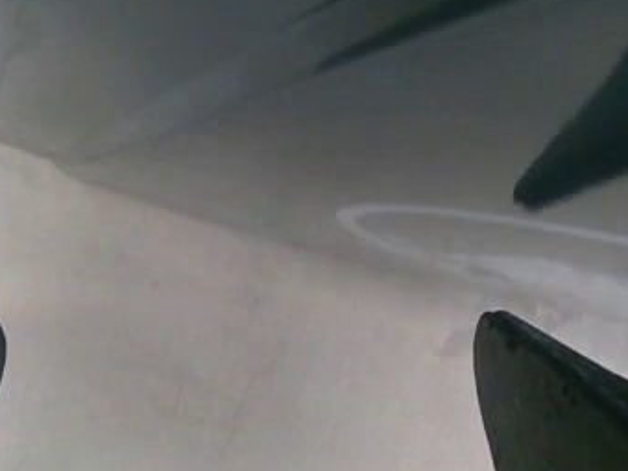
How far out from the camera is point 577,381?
0.108 meters

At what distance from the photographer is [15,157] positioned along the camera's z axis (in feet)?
0.934

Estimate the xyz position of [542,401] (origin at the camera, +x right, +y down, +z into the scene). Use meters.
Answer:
(0.032, 0.024, 0.116)

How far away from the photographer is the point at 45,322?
29.1 cm

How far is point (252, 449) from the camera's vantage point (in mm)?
330

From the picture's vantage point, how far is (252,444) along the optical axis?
1.084 ft

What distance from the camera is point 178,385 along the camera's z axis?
31.5cm

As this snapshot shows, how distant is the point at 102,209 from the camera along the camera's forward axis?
0.301 meters

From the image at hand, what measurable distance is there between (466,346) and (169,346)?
146 mm

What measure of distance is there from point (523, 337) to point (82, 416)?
0.215 m

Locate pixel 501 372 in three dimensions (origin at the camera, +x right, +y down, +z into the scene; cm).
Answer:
(3.1, 2.3, 13.7)

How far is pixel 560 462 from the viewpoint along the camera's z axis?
11.0 centimetres

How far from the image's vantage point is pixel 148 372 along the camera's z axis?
0.310 m

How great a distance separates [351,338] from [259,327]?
4.5 centimetres

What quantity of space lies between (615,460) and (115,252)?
0.782 feet

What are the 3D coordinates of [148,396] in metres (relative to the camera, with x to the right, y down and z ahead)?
(-0.065, 0.062, 0.310)
